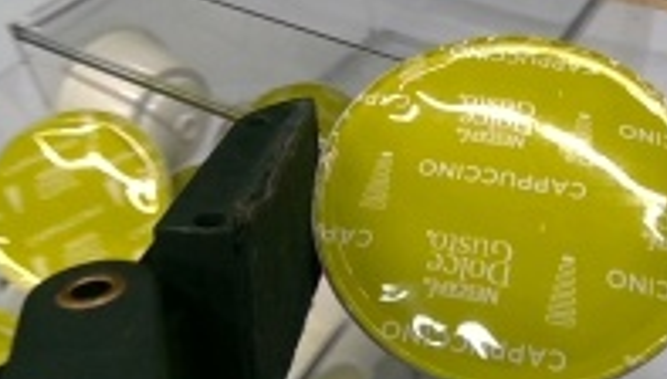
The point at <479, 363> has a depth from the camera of 9.0 cm.
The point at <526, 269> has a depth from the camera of 9.0 cm.
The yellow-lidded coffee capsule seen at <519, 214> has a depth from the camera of 9.1 cm.
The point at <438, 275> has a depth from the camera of 9.2 cm.
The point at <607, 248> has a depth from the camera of 8.8 cm.
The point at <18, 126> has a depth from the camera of 24.7 cm.
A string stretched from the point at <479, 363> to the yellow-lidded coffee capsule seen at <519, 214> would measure 1.9 cm.
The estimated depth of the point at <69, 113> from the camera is 22.2 cm.
